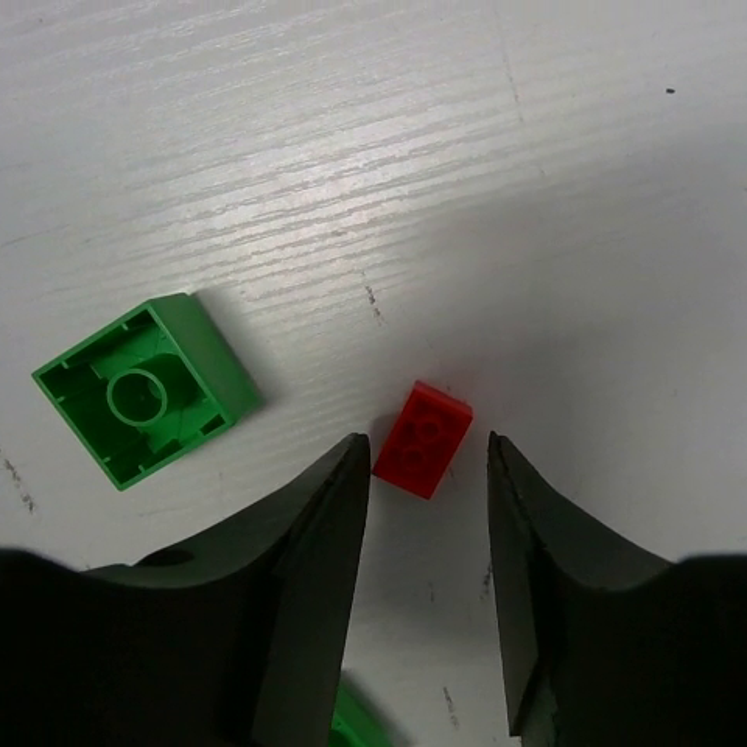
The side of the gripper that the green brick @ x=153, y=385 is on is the left.
